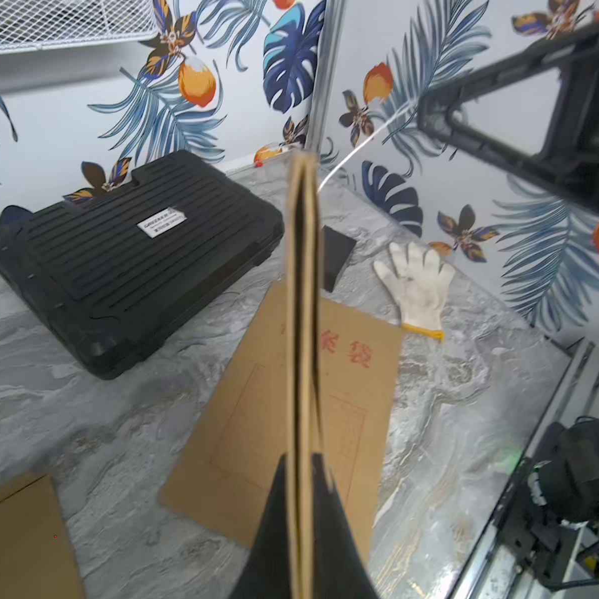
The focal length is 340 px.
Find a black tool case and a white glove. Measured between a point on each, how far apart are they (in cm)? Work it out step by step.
Black tool case: pixel (114, 265), depth ≈ 46.3 cm
White glove: pixel (418, 286), depth ≈ 63.0 cm
Offset across the image ≈ 47.5 cm
Depth offset = 63.0 - 46.3 = 16.7 cm
Straight-line distance = sqrt(offset across the image^2 + depth offset^2) = sqrt(47.5^2 + 16.7^2) = 50.4 cm
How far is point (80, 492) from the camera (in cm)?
36.5
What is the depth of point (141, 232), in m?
0.510
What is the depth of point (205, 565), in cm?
34.4
